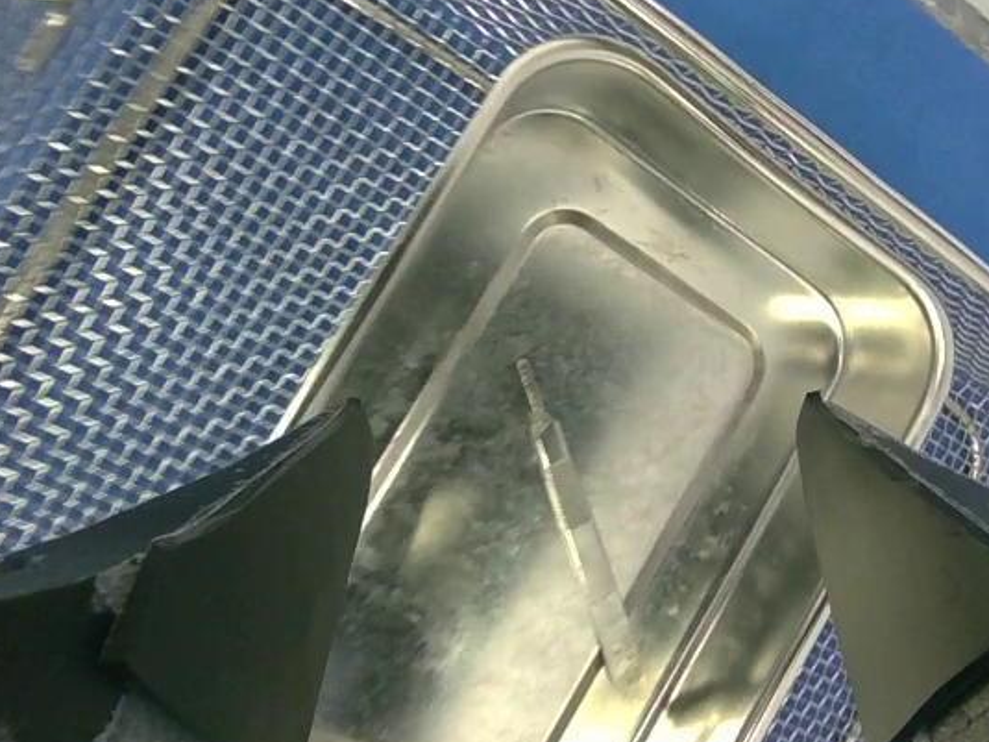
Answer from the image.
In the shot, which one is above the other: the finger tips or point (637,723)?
the finger tips
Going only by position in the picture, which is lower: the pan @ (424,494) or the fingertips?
the pan @ (424,494)
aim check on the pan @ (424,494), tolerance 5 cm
no
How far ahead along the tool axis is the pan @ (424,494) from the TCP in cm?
3.0 cm
